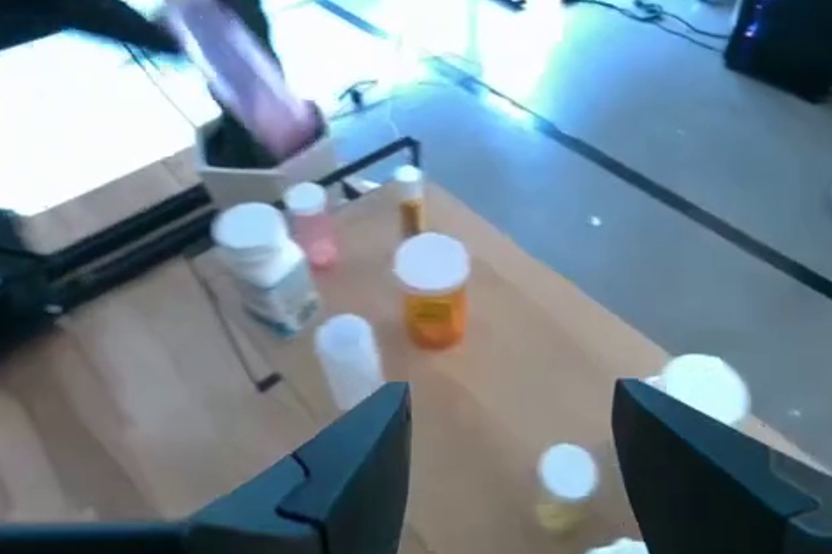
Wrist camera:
If the robot kept only the right half of the image, would the white bottle near [262, 254] still be visible? Answer: no
If this picture were projected onto a translucent screen, which side would the white bottle near [262, 254] be on for someone watching from behind it: right or left? Answer: right
